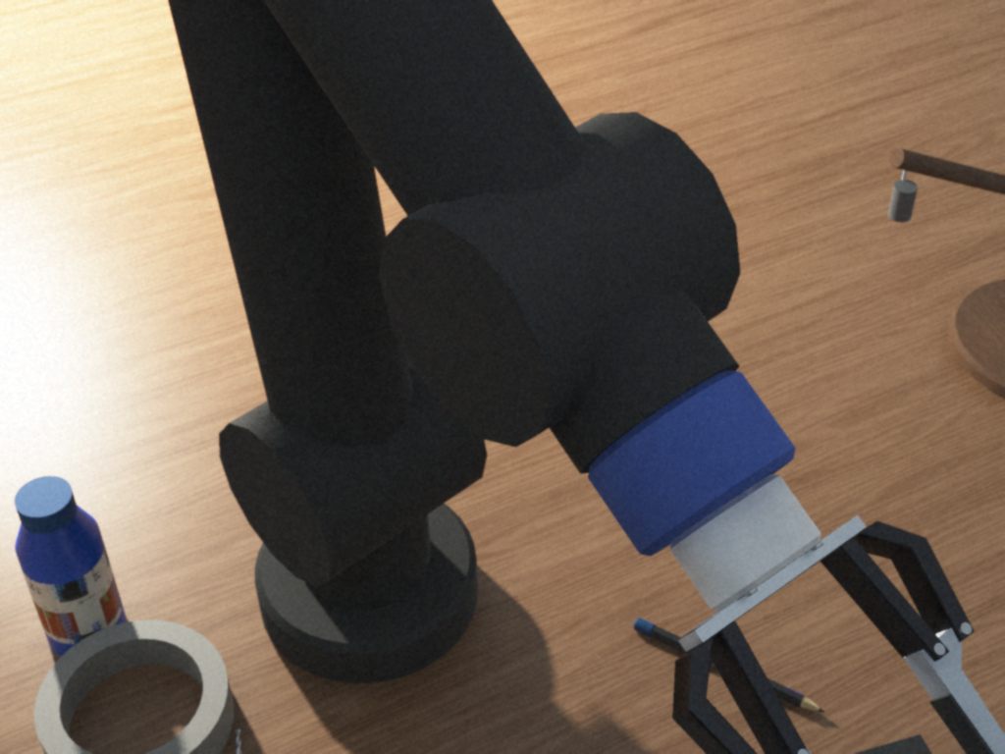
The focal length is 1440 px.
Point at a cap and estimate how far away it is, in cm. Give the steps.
Location: (902, 200)
Opposite edges: (898, 222), (907, 180)
Size in the image = √((907 - 898)² + (222 - 180)²) = 43 px
Physical size ≈ 2.5 cm
Distance = focal length × physical size / size in the image = 1440 × 2.5 / 43 = 83.7 cm
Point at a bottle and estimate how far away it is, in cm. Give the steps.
Location: (65, 564)
Opposite edges: (23, 575), (105, 547)
Size in the image = √((105 - 23)² + (575 - 547)²) = 87 px
Physical size ≈ 4.4 cm
Distance = focal length × physical size / size in the image = 1440 × 4.4 / 87 = 72.8 cm
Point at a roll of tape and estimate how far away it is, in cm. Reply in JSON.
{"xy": [129, 653], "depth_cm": 80.7}
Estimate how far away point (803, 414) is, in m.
0.960
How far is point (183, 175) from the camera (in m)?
1.177
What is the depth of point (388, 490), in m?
0.728
